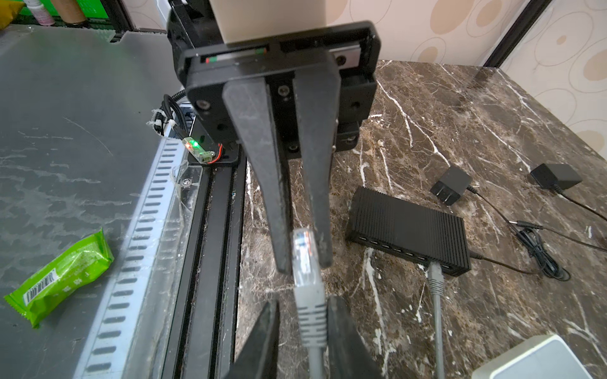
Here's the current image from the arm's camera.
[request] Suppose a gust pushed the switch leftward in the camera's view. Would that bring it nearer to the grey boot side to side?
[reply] Yes
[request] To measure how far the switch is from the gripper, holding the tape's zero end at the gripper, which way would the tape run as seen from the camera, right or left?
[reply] Right
